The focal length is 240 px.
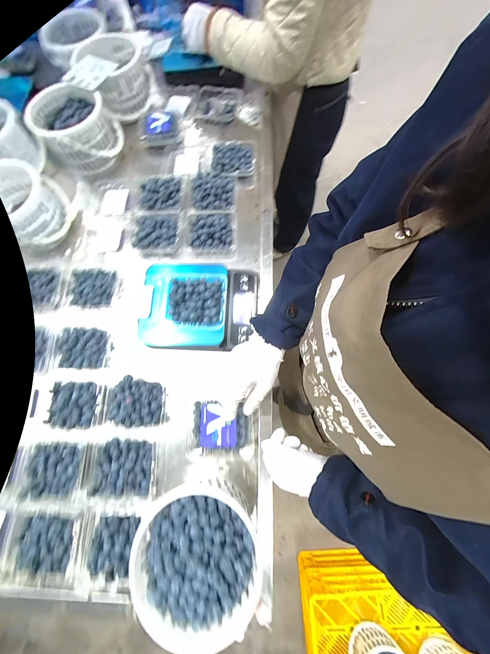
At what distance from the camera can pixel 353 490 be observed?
0.981 feet

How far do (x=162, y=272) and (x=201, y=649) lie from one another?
1.899 ft

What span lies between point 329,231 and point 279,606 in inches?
61.58

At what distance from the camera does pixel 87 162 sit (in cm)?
65.2

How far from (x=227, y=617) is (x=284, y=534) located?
41.64 inches

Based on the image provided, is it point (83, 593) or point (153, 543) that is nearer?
point (153, 543)

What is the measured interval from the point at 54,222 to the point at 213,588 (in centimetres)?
78.9

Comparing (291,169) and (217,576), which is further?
(291,169)

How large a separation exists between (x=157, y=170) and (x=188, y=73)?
30.4 cm

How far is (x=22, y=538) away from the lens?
42.9 cm

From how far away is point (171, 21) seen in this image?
86.4cm

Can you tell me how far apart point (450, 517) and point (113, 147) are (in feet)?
3.034

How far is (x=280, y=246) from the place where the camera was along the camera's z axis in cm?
145.9

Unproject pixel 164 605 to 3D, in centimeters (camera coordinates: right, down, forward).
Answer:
(-11.0, 38.3, 33.6)

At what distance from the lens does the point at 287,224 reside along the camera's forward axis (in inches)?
50.03

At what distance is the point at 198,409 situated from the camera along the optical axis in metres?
0.467

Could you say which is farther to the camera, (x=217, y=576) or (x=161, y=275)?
(x=161, y=275)

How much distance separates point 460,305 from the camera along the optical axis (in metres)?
0.133

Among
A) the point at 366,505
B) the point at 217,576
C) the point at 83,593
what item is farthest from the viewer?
the point at 83,593

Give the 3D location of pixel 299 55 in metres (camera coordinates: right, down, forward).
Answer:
(0.127, -0.628, 0.563)

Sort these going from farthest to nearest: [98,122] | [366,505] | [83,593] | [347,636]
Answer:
[347,636], [98,122], [83,593], [366,505]

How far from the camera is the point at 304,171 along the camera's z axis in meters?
0.964

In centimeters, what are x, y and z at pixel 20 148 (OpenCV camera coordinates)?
(-60.1, -47.7, 65.2)
